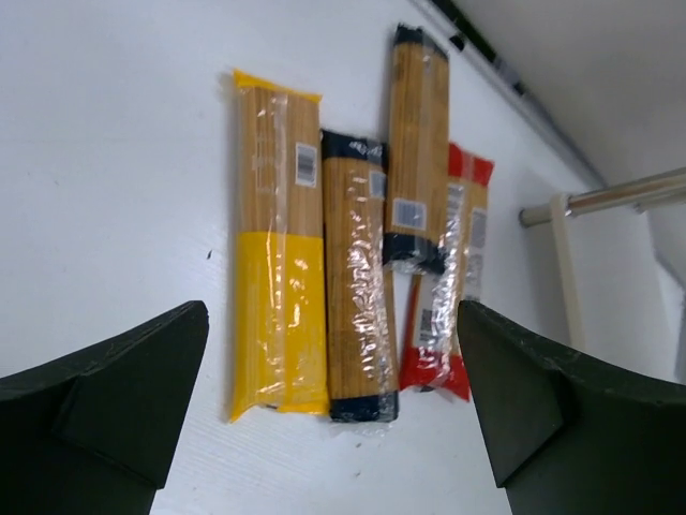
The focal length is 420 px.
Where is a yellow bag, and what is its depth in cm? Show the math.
Position in the image: (277, 247)
Edge pixels: (278, 411), (280, 86)
Span in pixels = √((280 - 278)² + (411 - 86)²) = 325 px
True span ≈ 28.7 cm
Distance = focal length · true span / span in pixels = 420 · 28.7 / 325 = 37.1 cm
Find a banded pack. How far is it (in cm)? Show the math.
Position in the image: (357, 278)
Edge pixels: (350, 136), (364, 421)
Span in pixels = √((364 - 350)² + (421 - 136)²) = 285 px
True span ≈ 27.2 cm
Distance = focal length · true span / span in pixels = 420 · 27.2 / 285 = 40.1 cm
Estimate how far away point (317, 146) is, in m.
0.398
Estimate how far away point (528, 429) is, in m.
0.093
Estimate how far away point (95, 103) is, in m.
0.328
